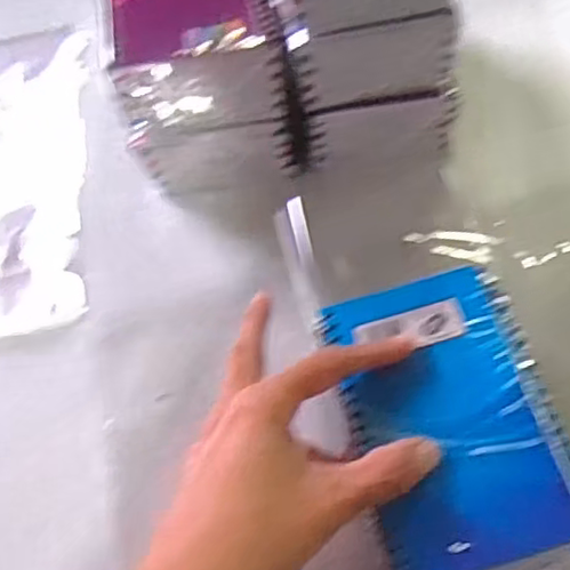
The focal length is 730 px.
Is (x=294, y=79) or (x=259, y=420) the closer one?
(x=259, y=420)

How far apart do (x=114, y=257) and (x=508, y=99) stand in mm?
276

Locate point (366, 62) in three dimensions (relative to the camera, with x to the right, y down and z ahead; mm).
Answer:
(45, -123, 396)

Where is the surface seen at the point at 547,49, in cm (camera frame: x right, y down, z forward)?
(18.5, -16.5, 49.4)

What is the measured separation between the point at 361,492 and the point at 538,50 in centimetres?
34.9

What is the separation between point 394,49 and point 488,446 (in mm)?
215

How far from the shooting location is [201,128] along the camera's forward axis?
16.62 inches

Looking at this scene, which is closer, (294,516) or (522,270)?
(294,516)

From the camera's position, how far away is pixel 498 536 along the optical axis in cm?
30.5

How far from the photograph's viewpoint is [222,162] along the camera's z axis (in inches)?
17.27

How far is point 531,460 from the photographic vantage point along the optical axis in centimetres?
31.7

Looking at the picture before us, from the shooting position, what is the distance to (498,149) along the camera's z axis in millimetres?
461

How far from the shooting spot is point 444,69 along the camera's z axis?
40.5 centimetres

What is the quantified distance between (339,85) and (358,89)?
12 mm

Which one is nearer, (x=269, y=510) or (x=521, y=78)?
(x=269, y=510)

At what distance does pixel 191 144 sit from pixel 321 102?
0.082 metres

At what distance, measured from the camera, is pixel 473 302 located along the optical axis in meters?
0.353

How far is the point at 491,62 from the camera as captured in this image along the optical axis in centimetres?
49.3

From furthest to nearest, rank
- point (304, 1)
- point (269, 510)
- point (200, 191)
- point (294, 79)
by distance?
point (200, 191), point (294, 79), point (304, 1), point (269, 510)

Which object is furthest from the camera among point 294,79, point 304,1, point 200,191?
point 200,191

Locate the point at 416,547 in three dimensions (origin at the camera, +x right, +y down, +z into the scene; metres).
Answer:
(0.054, 0.106, 0.304)

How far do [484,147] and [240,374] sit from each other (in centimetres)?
22.9

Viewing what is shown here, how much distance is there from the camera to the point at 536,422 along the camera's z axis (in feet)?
1.065
